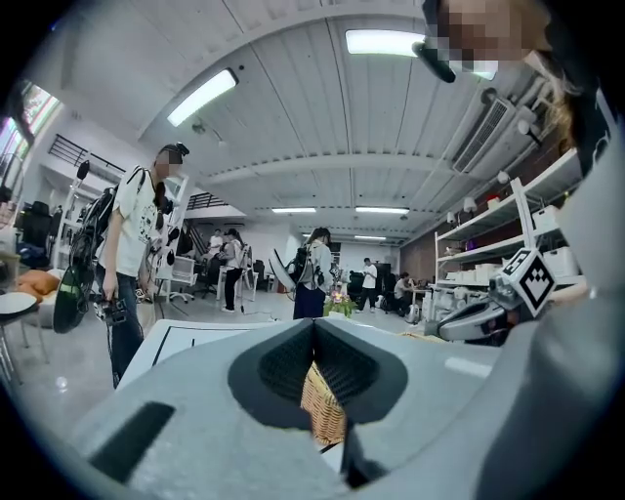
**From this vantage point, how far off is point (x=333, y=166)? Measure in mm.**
2312 millimeters or so.

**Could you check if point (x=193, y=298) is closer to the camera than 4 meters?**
Yes

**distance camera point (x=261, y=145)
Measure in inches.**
It's 85.6 inches away.

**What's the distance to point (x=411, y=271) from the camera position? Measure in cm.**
Depth: 474.6 centimeters.

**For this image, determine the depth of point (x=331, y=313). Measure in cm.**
Roughly 60.8 centimeters from the viewpoint.

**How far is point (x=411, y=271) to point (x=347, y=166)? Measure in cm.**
~452.4 centimeters

